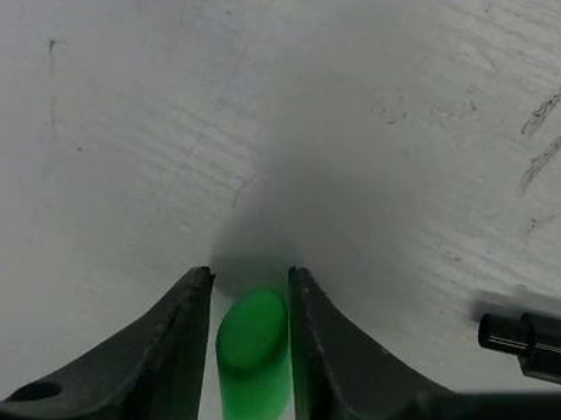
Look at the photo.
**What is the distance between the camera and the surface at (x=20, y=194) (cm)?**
Approx. 15.9 centimetres

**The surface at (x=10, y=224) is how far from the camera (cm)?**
Approx. 16.4 centimetres

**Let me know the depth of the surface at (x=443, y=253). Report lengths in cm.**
Approx. 14.1 centimetres

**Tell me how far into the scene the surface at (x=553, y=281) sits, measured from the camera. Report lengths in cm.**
Approx. 13.7 centimetres

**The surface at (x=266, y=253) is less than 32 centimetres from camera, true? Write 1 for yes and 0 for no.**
1

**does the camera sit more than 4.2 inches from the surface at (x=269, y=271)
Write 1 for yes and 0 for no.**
1

